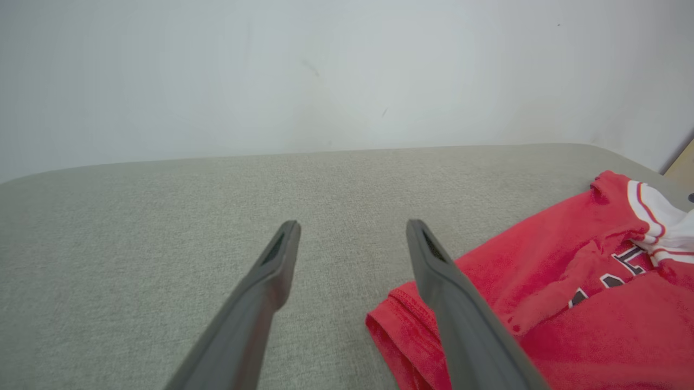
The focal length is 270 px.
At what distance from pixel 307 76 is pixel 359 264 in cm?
41.8

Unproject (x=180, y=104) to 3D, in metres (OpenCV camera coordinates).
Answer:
(-0.304, -0.151, 0.487)

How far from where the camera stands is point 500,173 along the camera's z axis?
36.2 cm

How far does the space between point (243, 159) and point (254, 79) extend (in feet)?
0.69

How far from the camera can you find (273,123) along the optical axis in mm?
547

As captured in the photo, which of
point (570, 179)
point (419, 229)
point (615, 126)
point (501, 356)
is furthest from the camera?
point (615, 126)

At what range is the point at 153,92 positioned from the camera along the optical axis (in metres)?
0.47

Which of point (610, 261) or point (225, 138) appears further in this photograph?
point (225, 138)

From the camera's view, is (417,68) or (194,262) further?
(417,68)

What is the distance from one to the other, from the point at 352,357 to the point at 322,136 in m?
0.49

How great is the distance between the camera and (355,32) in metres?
0.49

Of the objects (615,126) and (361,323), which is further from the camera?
(615,126)

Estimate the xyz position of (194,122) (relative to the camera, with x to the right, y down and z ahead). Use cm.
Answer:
(-29.0, -12.4, 50.8)

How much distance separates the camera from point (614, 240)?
23.0 centimetres

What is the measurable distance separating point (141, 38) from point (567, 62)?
906 millimetres

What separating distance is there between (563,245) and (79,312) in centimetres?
37.0

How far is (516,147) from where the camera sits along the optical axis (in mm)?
497

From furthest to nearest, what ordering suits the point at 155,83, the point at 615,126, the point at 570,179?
1. the point at 615,126
2. the point at 155,83
3. the point at 570,179

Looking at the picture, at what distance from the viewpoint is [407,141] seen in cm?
64.9

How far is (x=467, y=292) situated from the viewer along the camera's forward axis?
6.9 cm

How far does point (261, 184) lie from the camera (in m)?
0.30

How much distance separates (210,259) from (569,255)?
0.29 m

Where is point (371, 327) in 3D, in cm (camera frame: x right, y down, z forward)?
(1.5, 8.7, 16.5)
